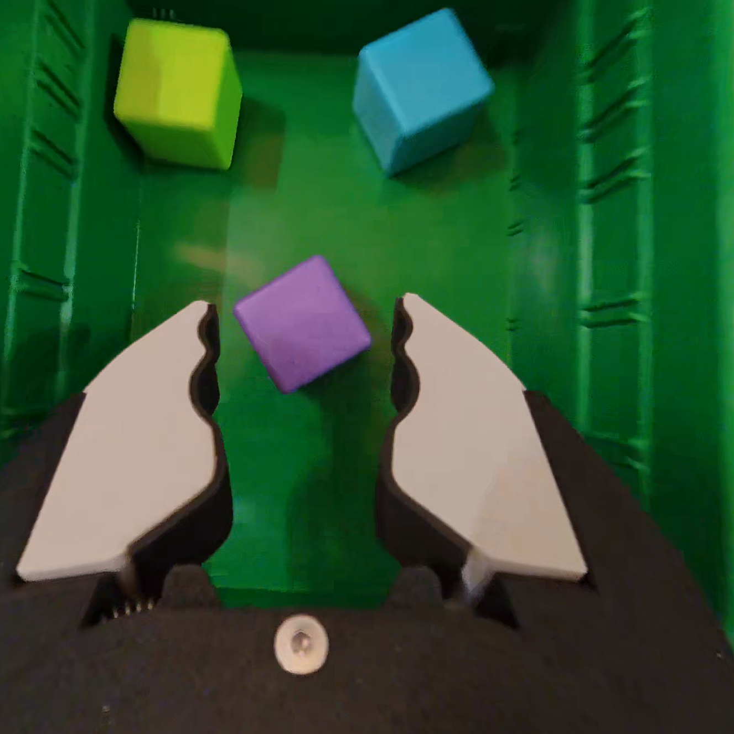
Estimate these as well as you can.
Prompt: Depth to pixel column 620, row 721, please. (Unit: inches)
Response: 2.0 in.

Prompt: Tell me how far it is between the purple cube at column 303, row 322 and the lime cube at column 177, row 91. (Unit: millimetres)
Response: 106 mm.

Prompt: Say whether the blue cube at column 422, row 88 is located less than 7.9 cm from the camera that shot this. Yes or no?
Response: No.

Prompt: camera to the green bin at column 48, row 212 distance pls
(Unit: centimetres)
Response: 13.9 cm.

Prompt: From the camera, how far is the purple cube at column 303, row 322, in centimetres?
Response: 16.8 cm.

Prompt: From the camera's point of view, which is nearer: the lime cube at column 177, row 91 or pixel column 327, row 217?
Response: The lime cube at column 177, row 91.

